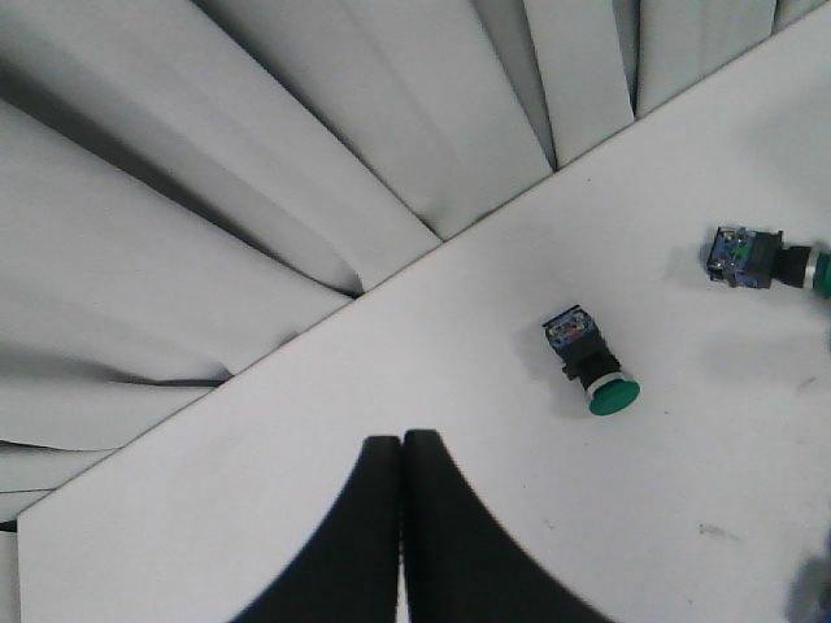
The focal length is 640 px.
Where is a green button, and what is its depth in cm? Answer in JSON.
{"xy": [616, 395], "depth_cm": 45.5}
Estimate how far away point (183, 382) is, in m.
0.60
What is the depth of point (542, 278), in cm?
53.4
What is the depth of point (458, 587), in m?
0.07
